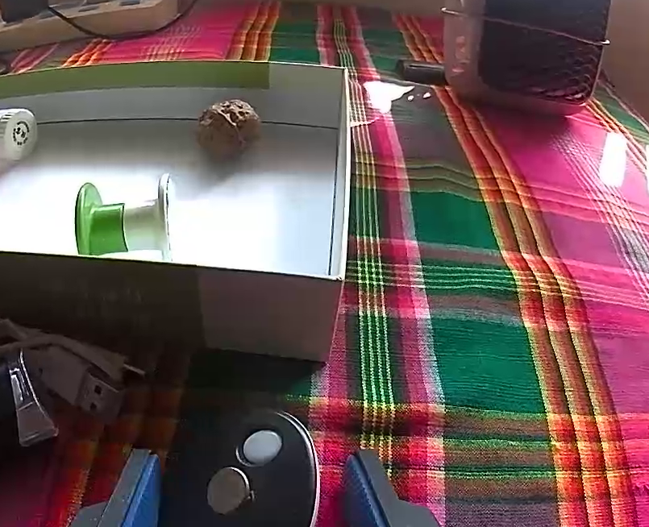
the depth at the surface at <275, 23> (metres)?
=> 0.409 metres
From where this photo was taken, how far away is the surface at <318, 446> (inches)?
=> 5.0 inches
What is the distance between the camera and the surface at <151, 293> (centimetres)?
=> 12.9 centimetres
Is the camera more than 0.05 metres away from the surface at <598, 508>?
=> yes
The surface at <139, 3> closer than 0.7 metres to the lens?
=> yes
